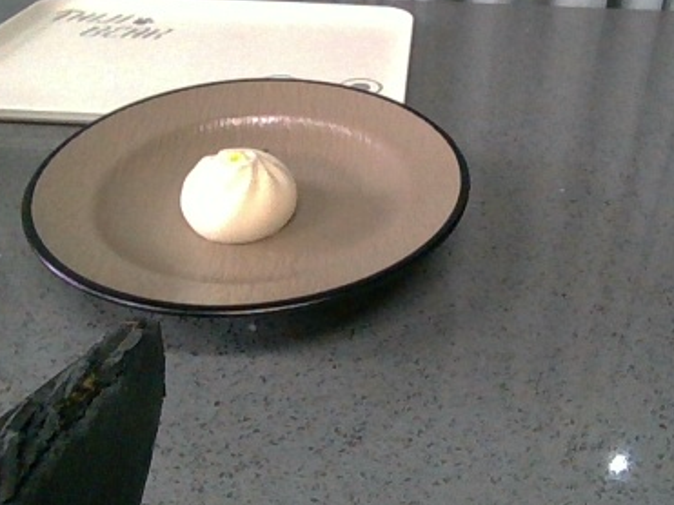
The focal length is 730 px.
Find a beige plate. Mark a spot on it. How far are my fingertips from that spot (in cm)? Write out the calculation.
Where the fingertips would meet: at (440, 340), depth ≈ 10.0 cm
Beige plate: at (380, 177), depth ≈ 40.1 cm
Forward = object depth - fingertip depth = 40.1 - 10.0 = 30.1 cm
Right of the fingertips ≈ -1.0 cm
Down from the fingertips ≈ -2.3 cm
Total distance = √(forward² + right² + down²) = √(30.1² + (-1.0)² + (-2.3)²) = 30.2 cm
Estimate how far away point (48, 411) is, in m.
0.077
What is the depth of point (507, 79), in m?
0.606
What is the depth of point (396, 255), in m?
0.314
